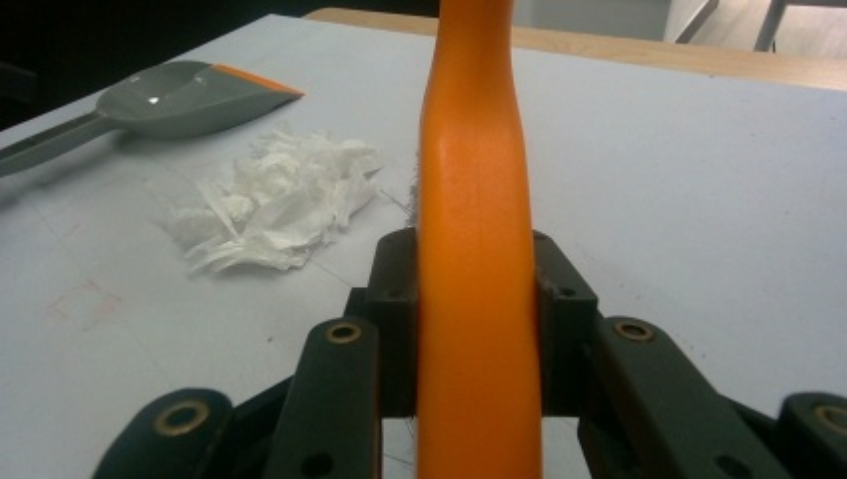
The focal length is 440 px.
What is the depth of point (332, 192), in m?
0.273
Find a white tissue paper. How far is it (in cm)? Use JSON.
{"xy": [278, 210], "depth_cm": 25.7}
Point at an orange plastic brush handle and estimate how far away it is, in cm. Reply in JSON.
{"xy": [478, 346], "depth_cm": 7.6}
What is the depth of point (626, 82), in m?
0.347
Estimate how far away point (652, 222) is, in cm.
23.4
